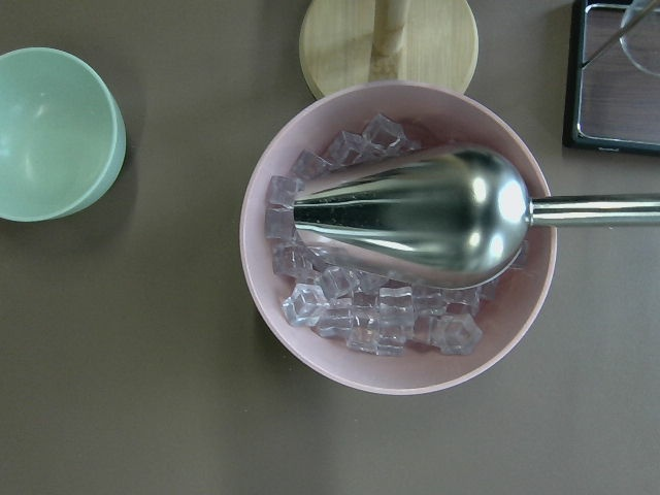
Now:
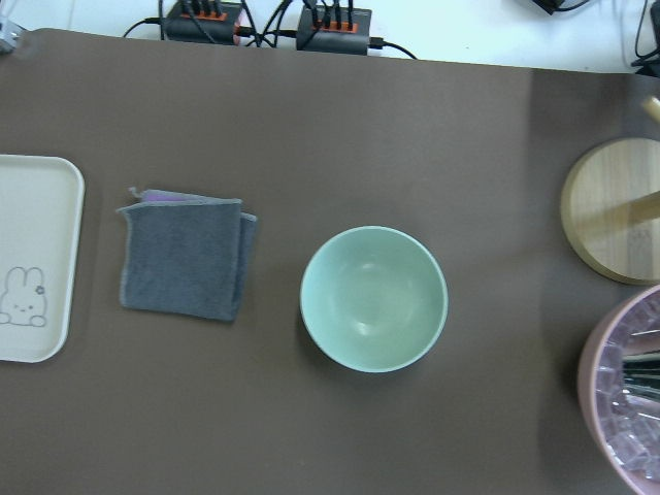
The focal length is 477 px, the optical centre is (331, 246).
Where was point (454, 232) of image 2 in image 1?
[174, 74]
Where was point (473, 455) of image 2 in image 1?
[182, 332]
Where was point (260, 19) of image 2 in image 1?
out of view
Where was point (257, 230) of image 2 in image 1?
out of view
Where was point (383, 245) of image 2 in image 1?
[65, 78]
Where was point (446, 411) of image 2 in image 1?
[153, 282]
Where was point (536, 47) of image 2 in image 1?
out of view
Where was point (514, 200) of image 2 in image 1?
[246, 36]
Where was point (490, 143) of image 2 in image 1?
out of view
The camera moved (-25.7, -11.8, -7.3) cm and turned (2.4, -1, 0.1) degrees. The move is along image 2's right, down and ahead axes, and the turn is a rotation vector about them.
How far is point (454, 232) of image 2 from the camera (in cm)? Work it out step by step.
Same point in image 1: (174, 74)
Lens distortion: small
Without the rotation = (174, 74) rotated by (-2.4, 1, -0.1) degrees = (185, 97)
Parallax in x = 185 - 454 = -269 px
Pixels from centre = 185 - 331 = -146 px
Depth = (focal length * move right - pixels from centre * move ahead) / parallax = (477 * (-25.7) - (-146) * (-7.3)) / (-269) = (-12258.9 - 1065.8) / (-269) = -13324.7 / (-269) = 49.5 cm
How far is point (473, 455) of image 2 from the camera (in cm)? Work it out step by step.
Same point in image 1: (182, 332)
Lens distortion: small
Without the rotation = (182, 332) rotated by (-2.4, 1, -0.1) degrees = (190, 353)
Parallax in x = 190 - 473 = -283 px
Pixels from centre = 190 - 331 = -141 px
Depth = (focal length * move right - pixels from centre * move ahead) / parallax = (477 * (-25.7) - (-141) * (-7.3)) / (-283) = (-12258.9 - 1029.3) / (-283) = -13288.2 / (-283) = 47.0 cm
